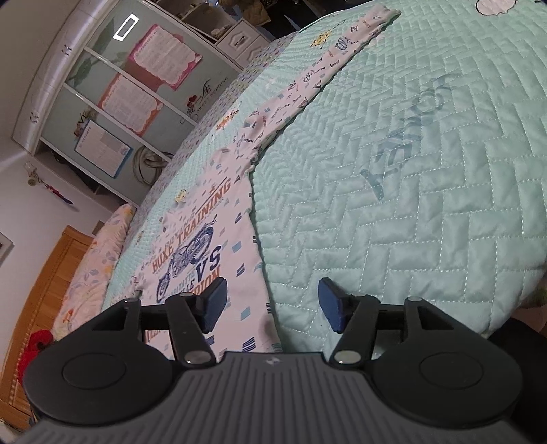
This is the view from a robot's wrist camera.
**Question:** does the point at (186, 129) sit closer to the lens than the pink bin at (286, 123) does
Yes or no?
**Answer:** This image doesn't seem to have a pink bin in it.

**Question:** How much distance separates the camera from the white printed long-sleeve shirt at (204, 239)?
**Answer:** 14.1in, roughly.

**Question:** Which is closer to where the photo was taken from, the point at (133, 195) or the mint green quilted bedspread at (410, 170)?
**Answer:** The mint green quilted bedspread at (410, 170) is closer.

